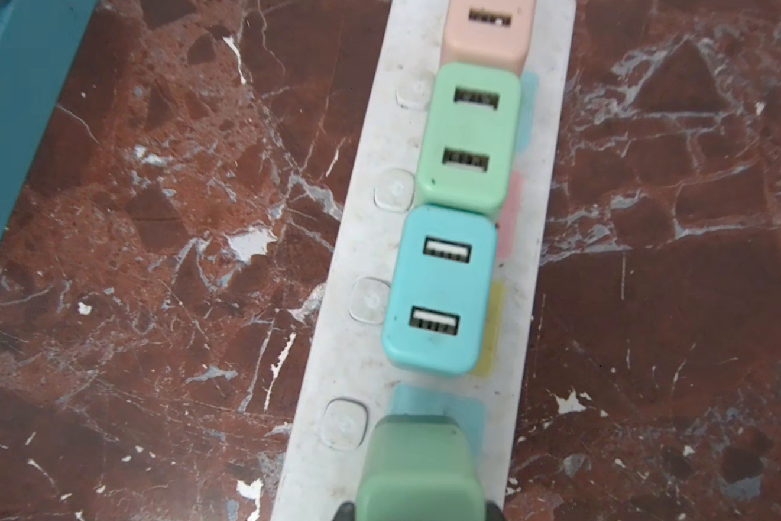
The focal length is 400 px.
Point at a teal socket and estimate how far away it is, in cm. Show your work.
Position in the image: (476, 94)
Endpoints: (456, 208), (485, 66)
Apparent span = √((485 - 456)² + (208 - 66)²) = 145 px
Real span ≈ 4.0 cm
Depth = focal length × real span / apparent span = 400 × 4.0 / 145 = 11.0 cm
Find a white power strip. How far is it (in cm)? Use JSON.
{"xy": [350, 380], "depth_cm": 14.5}
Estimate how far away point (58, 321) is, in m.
0.180
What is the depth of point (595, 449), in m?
0.169
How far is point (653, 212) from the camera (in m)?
0.187
